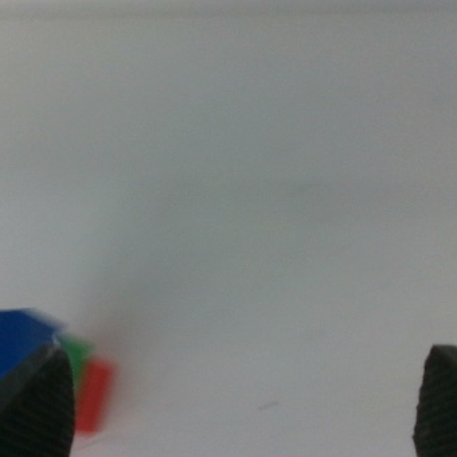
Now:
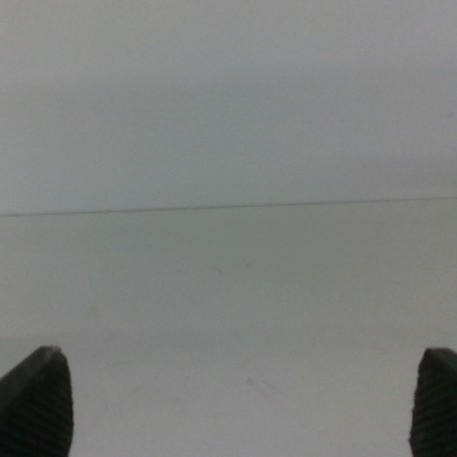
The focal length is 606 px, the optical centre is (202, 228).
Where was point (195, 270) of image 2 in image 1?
[382, 107]
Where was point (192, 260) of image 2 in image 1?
[378, 92]
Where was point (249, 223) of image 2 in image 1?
[450, 43]
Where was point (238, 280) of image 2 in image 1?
[438, 121]
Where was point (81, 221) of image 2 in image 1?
[233, 35]
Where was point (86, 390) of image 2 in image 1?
[264, 251]
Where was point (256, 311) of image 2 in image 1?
out of view
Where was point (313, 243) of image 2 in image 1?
out of view
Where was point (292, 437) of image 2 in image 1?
out of view
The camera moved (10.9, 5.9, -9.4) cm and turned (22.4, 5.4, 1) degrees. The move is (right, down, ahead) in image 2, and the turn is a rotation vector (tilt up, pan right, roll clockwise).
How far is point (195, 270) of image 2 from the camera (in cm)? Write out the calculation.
Same point in image 1: (382, 107)
Lens distortion: small
Without the rotation = (382, 107) rotated by (-22.4, -5.4, -1) degrees = (321, 345)
Parallax in x = 321 - 195 = 126 px
Pixels from centre = 321 - 202 = 119 px
Depth = (focal length * move right - pixels from centre * move ahead) / parallax = (606 * 10.9 - 119 * (-9.4)) / 126 = (6605.4 - (-1118.6)) / 126 = 7724 / 126 = 61.3 cm
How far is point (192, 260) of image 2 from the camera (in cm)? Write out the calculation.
Same point in image 1: (378, 92)
Lens distortion: small
Without the rotation = (378, 92) rotated by (-22.4, -5.4, -1) degrees = (315, 330)
Parallax in x = 315 - 192 = 123 px
Pixels from centre = 315 - 202 = 113 px
Depth = (focal length * move right - pixels from centre * move ahead) / parallax = (606 * 10.9 - 113 * (-9.4)) / 123 = (6605.4 - (-1062.2)) / 123 = 7667.6 / 123 = 62.3 cm
